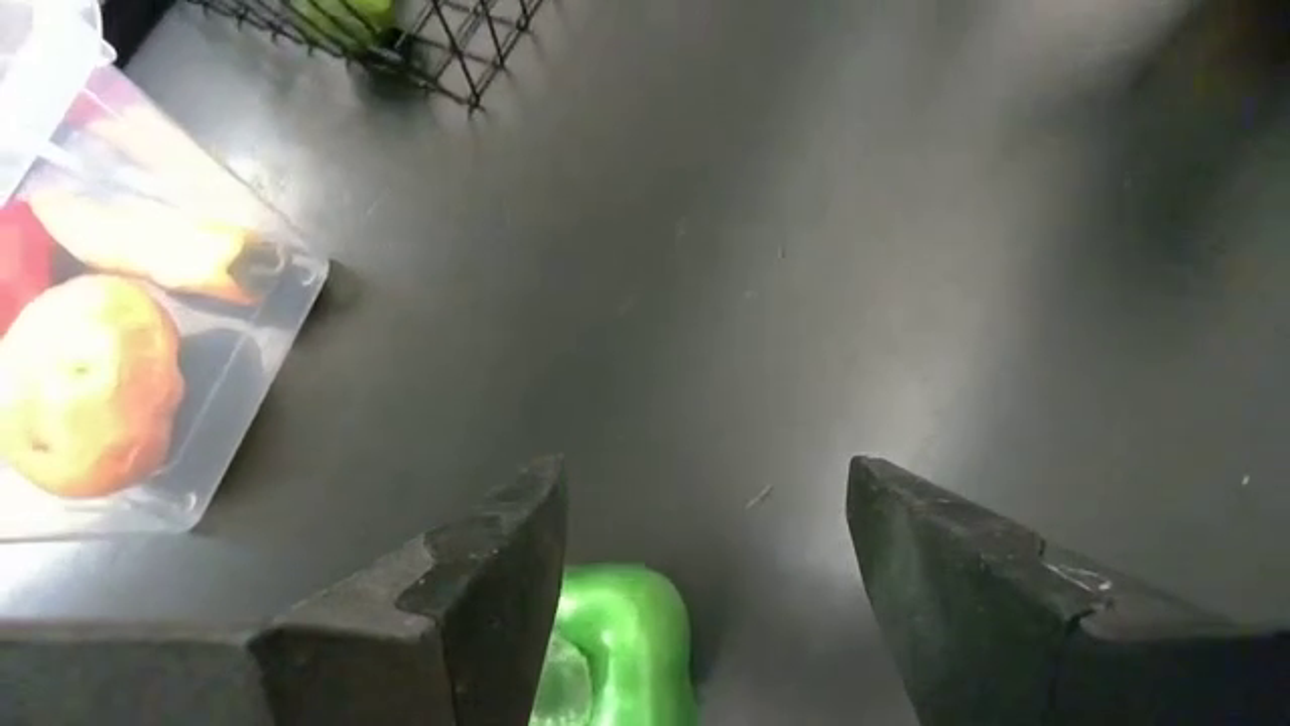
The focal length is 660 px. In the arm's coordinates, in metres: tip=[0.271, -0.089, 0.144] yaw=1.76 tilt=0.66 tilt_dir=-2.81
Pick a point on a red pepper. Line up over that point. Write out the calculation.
Red pepper: at (25, 238)
Where the gripper would land: (721, 533)
Offset right in the picture ≈ -0.197 m
Offset up in the picture ≈ 0.078 m
Picture right, in the arm's axes = (cos(yaw), sin(yaw)) = (cos(1.76), sin(1.76)) = (-0.188, 0.982)
Picture up, in the arm's axes = (-sin(yaw), cos(yaw)) = (-0.982, -0.188)
Move = offset right × picture right + offset up × picture up = -0.197 × (-0.188, 0.982) + 0.078 × (-0.982, -0.188) = (-0.040, -0.208) m
New position = tip + move = (0.271, -0.089) + (-0.040, -0.208) = (0.231, -0.297) m
Length of the move = √((-0.040)² + (-0.208)²) = 0.212 m
Lined up to begin with (within 0.02 m)? 0.212 ≥ 0.02, so no
